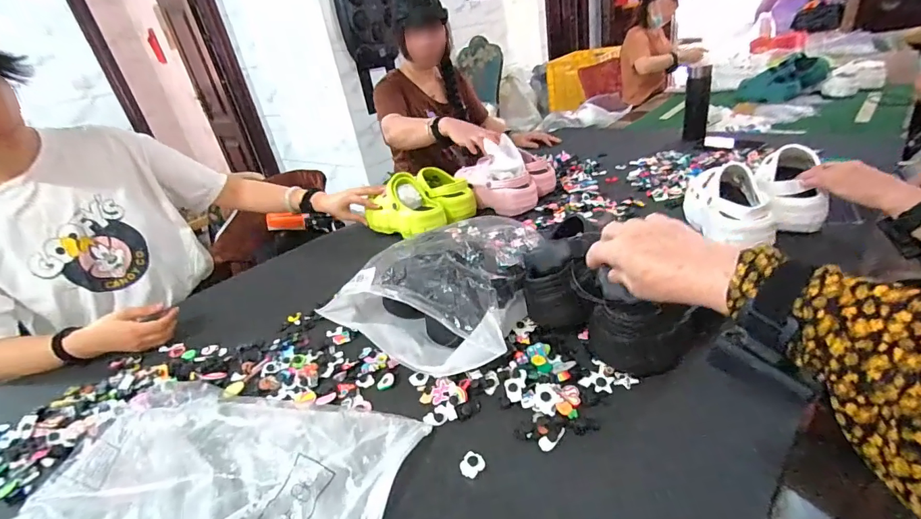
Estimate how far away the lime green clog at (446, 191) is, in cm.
106.7
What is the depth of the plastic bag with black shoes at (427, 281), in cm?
68.1
